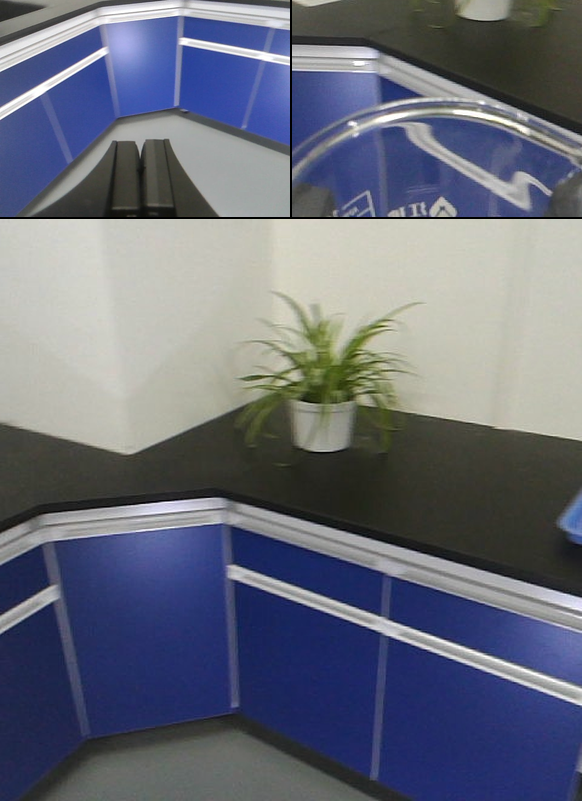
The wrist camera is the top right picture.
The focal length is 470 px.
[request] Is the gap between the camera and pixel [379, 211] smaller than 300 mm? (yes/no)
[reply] yes
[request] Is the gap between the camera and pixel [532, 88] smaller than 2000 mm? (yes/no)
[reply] yes
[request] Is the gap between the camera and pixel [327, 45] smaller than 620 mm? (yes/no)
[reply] no
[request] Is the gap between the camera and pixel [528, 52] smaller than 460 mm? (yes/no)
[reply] no
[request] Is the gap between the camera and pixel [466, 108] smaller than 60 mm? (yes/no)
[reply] no
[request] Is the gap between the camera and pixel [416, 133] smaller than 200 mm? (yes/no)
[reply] yes
